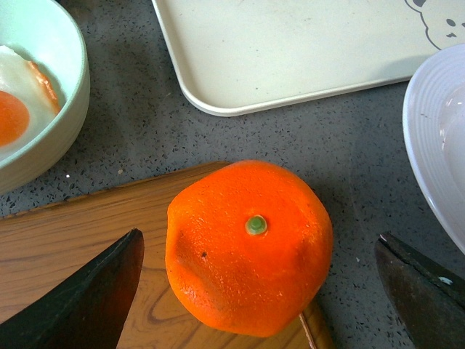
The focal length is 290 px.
Question: If the hand sits mid-frame, which side of it, right or left, has more room to spare because of the large round white ridged plate at [434, 94]?
Answer: left

Question: Does hugging the right side of the frame give more or less clearance from the wooden cutting board at [47, 241] than hugging the left side?
Answer: more

